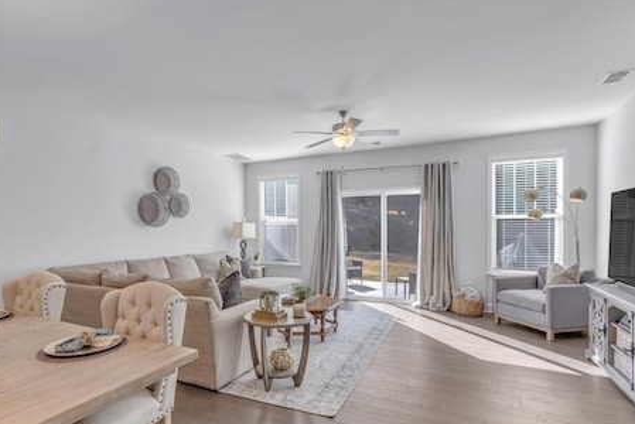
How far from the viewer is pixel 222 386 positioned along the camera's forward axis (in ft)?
9.33

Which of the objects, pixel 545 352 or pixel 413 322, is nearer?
pixel 545 352

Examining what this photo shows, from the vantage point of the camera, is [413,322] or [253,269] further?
[253,269]

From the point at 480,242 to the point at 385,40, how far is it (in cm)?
401

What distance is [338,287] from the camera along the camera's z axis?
6565 millimetres

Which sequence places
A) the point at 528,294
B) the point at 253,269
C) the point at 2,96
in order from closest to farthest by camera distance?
the point at 2,96, the point at 528,294, the point at 253,269

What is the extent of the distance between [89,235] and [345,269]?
420cm

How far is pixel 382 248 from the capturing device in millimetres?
6528

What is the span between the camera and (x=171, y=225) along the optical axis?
5.55 meters

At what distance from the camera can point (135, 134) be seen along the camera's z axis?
497cm

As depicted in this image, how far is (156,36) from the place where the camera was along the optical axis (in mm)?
2615

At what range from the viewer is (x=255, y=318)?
289 cm

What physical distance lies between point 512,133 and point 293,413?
510 centimetres

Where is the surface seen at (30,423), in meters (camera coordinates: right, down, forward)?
(-0.84, 0.62, 0.94)

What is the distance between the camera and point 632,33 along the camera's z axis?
2932 millimetres

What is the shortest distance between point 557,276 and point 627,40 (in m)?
2.62

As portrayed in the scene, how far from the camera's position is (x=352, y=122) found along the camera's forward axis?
4032 mm

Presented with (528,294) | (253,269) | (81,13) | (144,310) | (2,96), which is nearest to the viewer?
(144,310)

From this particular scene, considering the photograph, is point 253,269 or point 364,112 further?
point 253,269

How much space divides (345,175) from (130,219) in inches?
146

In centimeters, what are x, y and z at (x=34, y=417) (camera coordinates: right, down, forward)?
(-85, 62, 97)

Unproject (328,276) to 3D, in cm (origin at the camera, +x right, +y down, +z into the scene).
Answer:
(18, 120, 657)

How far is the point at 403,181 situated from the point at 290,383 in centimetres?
428
